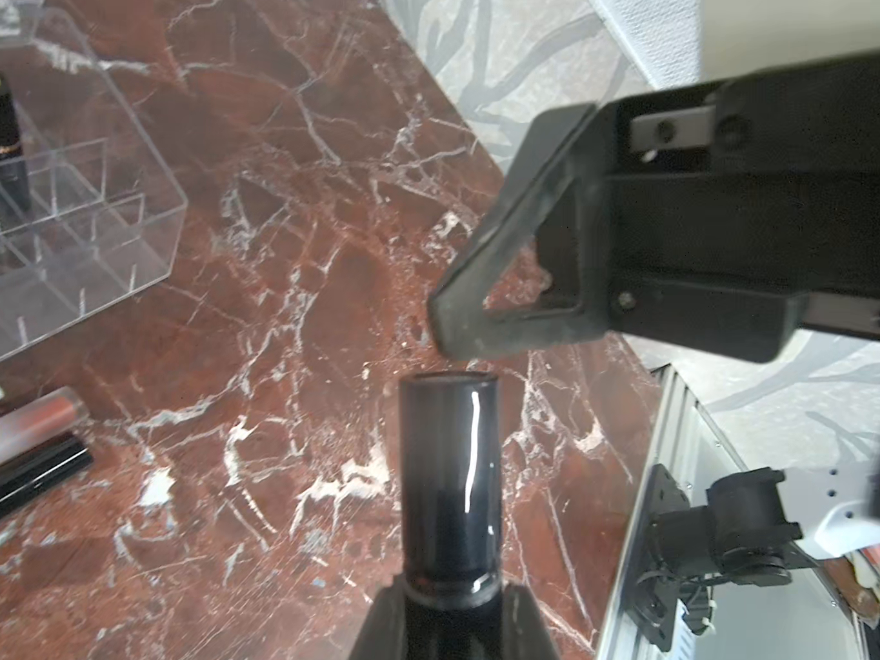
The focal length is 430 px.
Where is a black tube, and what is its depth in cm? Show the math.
Location: (451, 434)
Opposite edges: (401, 492), (500, 489)
Size in the image = √((500 - 401)² + (492 - 489)²) = 99 px
Physical size ≈ 1.8 cm
Distance = focal length · physical size / size in the image = 430 · 1.8 / 99 = 7.8 cm
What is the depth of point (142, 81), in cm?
33.7
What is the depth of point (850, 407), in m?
0.636
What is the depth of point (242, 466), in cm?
27.4
